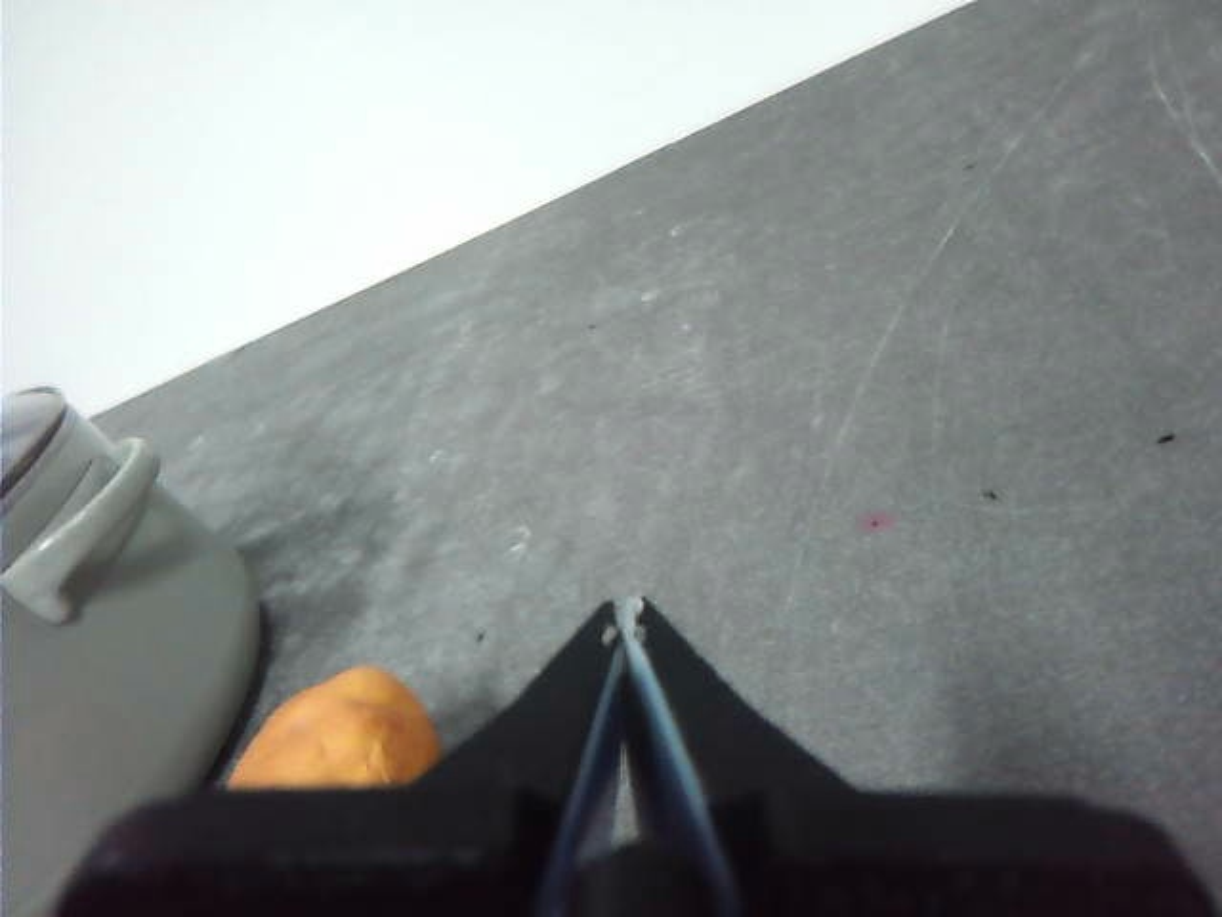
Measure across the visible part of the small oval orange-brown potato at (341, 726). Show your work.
Physical size ~ 4.7 cm
Edges: (258, 730), (432, 723)
Size in the image = sqrt((432 - 258)**2 + (730 - 723)**2) = 174 px
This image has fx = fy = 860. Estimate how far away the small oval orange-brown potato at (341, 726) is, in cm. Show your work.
Distance = focal length * physical size / size in the image = 860 * 4.7 / 174 = 23.2 cm
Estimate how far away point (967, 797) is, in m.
0.058
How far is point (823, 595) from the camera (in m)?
0.277
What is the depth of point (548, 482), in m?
0.406
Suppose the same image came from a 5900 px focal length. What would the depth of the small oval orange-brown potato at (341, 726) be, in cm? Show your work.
Distance = focal length * physical size / size in the image = 5900 * 4.7 / 174 = 159.4 cm
